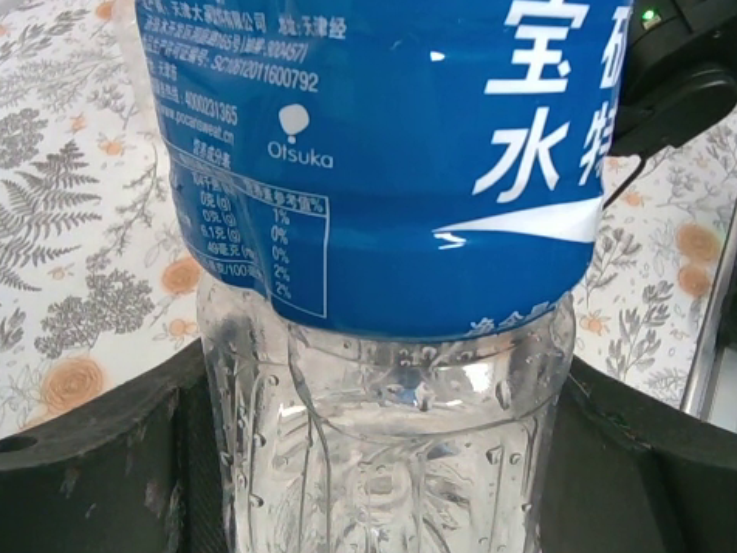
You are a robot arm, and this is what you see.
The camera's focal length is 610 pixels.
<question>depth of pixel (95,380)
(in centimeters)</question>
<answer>41.9 centimeters.</answer>
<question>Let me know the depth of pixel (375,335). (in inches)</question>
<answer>2.8 inches.</answer>
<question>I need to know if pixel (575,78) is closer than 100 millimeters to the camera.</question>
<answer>Yes.</answer>
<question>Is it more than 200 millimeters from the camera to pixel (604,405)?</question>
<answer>No.</answer>
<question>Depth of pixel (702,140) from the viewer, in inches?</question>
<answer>23.0 inches.</answer>
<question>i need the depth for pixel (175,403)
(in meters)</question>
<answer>0.096 meters.</answer>
